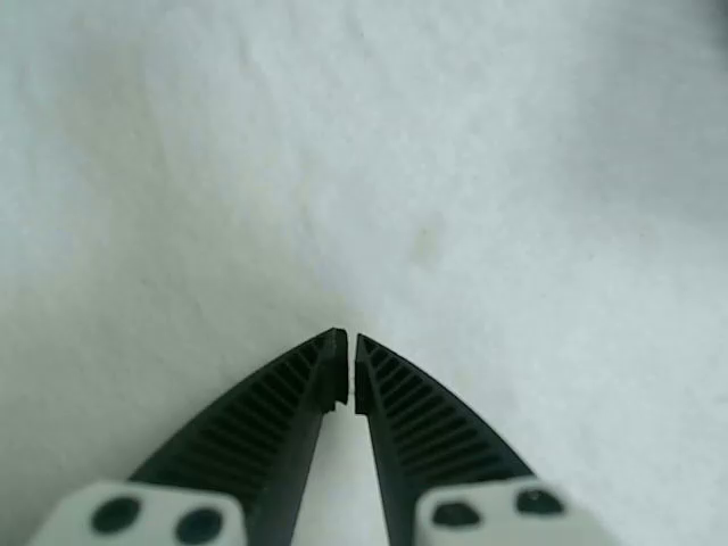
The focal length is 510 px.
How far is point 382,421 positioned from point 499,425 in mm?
50

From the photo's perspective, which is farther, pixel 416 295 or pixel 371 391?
pixel 416 295

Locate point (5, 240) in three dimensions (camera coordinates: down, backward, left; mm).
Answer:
(-9, -139, 100)

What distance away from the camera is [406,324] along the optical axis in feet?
0.451

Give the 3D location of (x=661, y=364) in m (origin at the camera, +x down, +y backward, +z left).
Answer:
(0.024, -0.137, -0.076)

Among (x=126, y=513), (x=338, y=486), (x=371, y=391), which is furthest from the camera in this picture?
(x=338, y=486)

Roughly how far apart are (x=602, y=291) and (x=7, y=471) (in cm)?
16.4

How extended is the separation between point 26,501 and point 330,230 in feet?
0.347

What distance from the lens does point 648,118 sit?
143mm

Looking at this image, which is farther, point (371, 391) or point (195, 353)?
point (195, 353)

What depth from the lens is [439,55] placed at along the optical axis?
145 mm

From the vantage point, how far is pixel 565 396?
13.6 centimetres

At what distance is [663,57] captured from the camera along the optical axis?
145 millimetres

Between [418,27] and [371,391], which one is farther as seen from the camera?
[418,27]

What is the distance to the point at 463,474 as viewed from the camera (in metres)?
0.085

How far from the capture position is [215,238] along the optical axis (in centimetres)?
14.0

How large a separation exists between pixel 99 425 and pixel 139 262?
44mm

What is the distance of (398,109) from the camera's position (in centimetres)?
14.3

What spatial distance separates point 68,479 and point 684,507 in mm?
160

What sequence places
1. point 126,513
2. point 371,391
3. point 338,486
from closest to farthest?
point 126,513
point 371,391
point 338,486

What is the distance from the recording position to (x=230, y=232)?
0.458 feet

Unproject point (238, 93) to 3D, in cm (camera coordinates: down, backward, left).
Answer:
(-5.0, -14.4, 3.8)

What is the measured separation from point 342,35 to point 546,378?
11.0 centimetres
